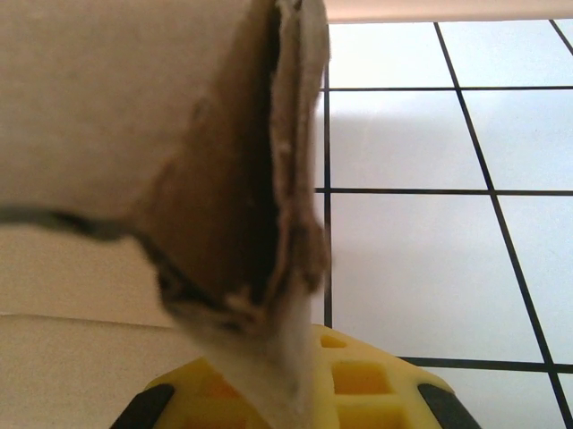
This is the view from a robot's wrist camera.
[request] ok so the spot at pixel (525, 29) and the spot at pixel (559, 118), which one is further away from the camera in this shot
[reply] the spot at pixel (525, 29)
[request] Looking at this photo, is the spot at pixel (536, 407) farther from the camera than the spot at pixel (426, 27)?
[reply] nope
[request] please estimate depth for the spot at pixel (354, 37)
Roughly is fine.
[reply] approx. 32 cm
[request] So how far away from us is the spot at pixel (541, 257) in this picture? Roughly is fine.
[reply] approx. 19 cm
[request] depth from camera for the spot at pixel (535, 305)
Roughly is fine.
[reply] approx. 17 cm
